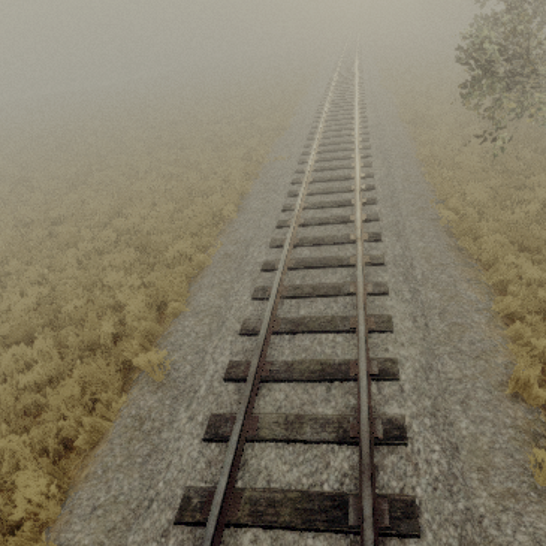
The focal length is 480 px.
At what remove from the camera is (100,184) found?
754 inches

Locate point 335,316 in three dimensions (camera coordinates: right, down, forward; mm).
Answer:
(1047, 692, 8079)

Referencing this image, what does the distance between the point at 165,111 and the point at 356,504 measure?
31.5 metres

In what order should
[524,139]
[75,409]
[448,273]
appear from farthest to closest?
[524,139] → [448,273] → [75,409]

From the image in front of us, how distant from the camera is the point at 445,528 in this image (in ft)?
16.0

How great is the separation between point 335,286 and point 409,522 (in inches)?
180

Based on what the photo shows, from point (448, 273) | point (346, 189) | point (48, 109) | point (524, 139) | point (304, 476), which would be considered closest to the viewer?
point (304, 476)

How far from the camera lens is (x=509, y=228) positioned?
1093 cm

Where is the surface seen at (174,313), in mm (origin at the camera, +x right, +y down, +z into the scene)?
(-1916, 747, 9366)

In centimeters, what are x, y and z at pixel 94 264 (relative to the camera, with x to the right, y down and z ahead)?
(-443, -26, 1191)

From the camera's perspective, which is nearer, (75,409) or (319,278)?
(75,409)

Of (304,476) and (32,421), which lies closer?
(304,476)

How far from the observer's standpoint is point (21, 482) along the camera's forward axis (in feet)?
20.7

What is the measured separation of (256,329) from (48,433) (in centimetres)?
344

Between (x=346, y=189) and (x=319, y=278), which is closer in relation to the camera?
(x=319, y=278)

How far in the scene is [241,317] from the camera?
854cm

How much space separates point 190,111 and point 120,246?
21651mm

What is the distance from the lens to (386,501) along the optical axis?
511cm

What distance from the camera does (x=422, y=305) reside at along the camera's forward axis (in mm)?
8320
